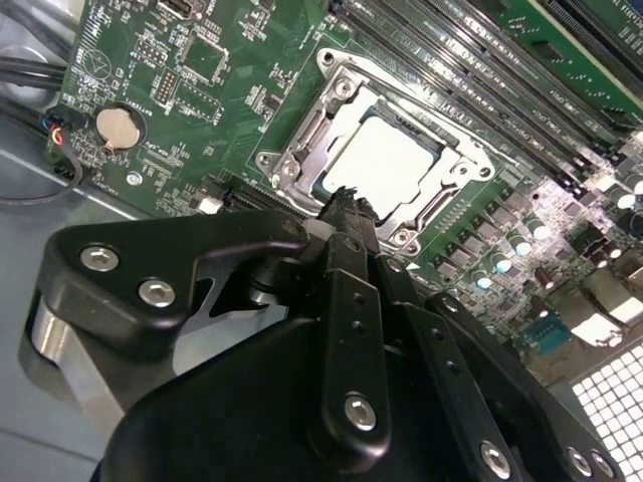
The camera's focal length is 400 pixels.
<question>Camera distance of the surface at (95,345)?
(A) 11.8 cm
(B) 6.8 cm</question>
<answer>B</answer>
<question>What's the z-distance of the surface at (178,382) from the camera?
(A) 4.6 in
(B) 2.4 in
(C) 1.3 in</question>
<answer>B</answer>
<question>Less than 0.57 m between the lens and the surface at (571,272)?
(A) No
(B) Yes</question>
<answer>B</answer>
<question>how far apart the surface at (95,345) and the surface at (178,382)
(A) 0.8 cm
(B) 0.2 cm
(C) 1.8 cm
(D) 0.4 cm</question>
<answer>C</answer>
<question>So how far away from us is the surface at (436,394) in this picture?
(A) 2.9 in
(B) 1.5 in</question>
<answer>A</answer>
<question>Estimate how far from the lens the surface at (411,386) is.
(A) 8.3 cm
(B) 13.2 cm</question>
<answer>A</answer>
